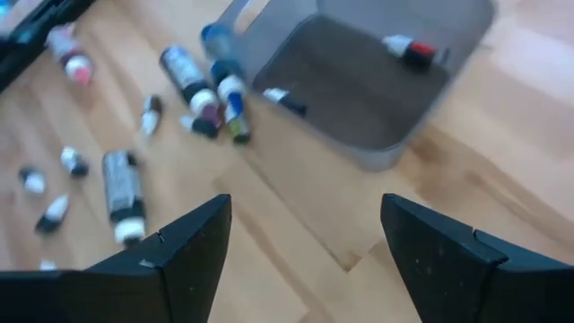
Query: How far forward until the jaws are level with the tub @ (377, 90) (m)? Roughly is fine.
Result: 0.19 metres
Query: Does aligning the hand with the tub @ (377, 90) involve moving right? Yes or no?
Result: yes
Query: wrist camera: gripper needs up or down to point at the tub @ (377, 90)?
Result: up
